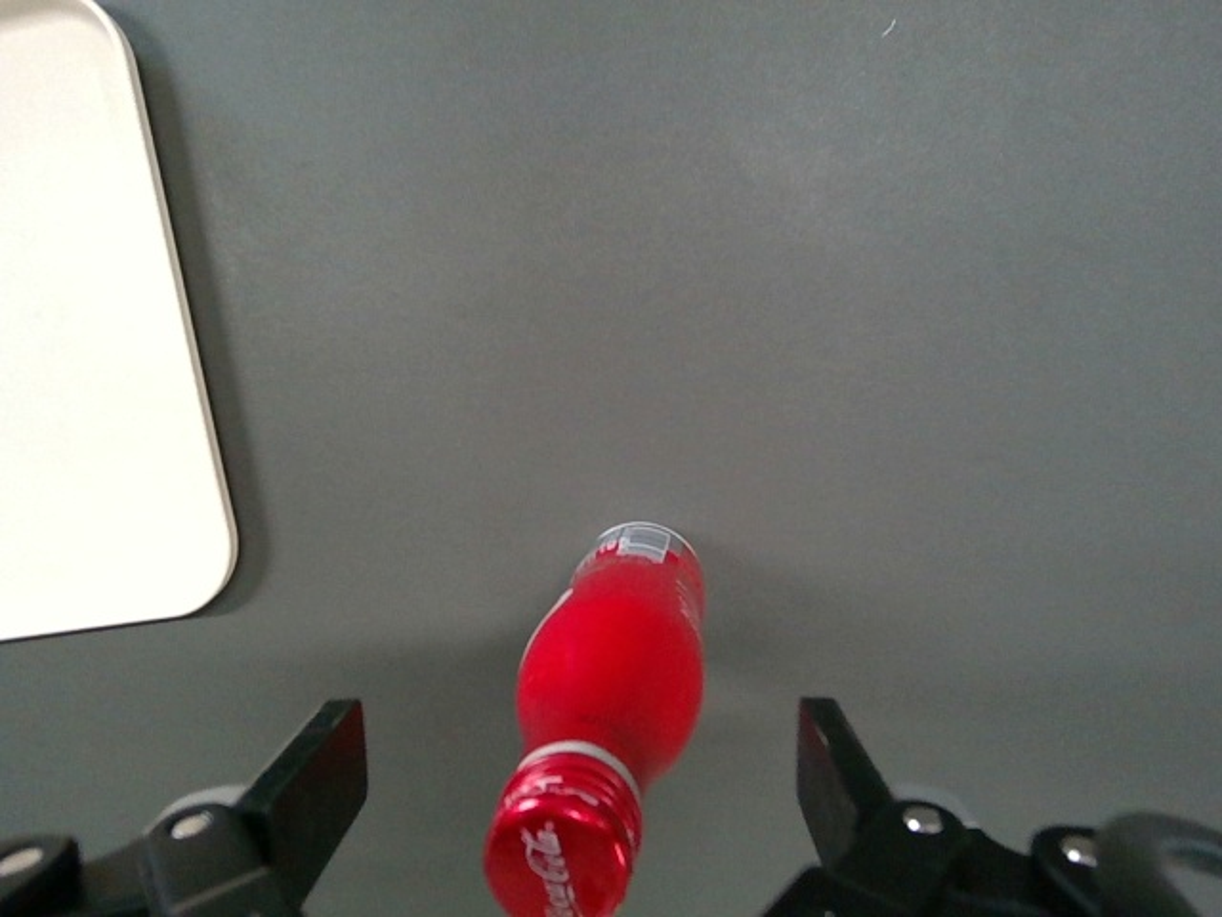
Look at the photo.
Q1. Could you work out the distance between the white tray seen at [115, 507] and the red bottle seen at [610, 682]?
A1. about 27.7 centimeters

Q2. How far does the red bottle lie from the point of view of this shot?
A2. about 17.4 centimeters

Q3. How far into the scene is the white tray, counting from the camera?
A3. about 33.0 centimeters

